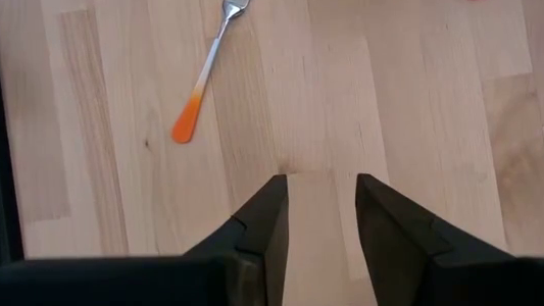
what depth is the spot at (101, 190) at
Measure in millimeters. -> 298 millimeters
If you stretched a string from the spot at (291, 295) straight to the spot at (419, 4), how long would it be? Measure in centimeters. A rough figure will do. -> 28 centimeters
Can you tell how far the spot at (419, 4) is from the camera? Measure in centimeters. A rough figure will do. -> 28 centimeters
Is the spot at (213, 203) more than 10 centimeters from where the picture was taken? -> yes
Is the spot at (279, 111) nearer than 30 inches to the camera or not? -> yes
